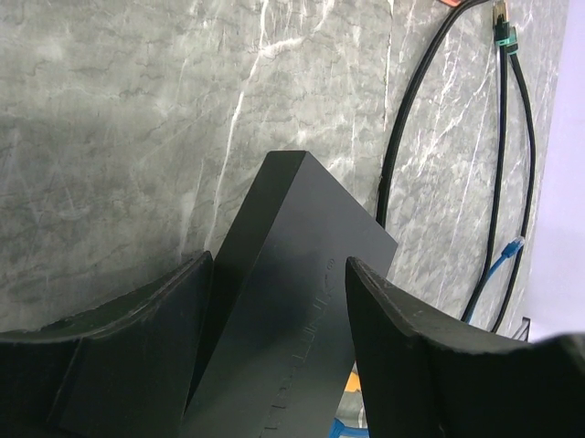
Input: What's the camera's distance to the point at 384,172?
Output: 25 centimeters
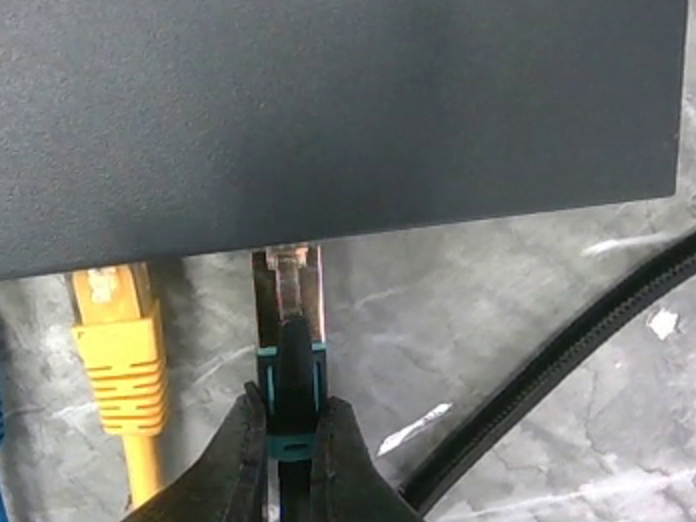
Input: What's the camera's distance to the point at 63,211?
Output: 11 centimeters
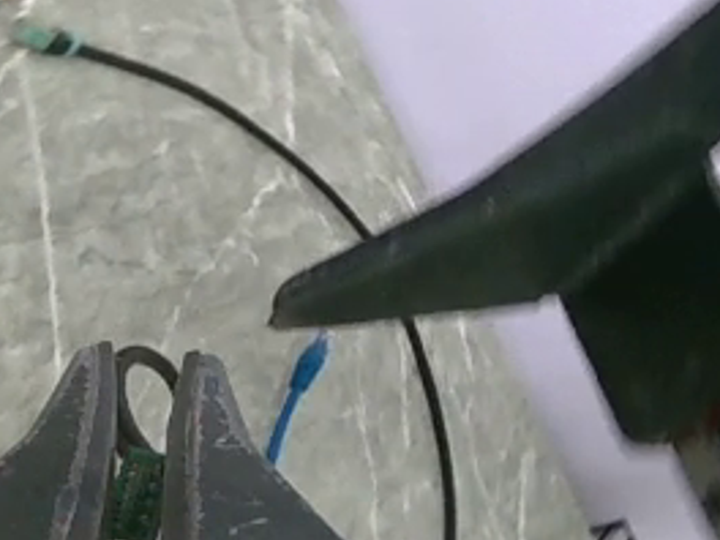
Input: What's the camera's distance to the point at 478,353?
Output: 80 centimeters
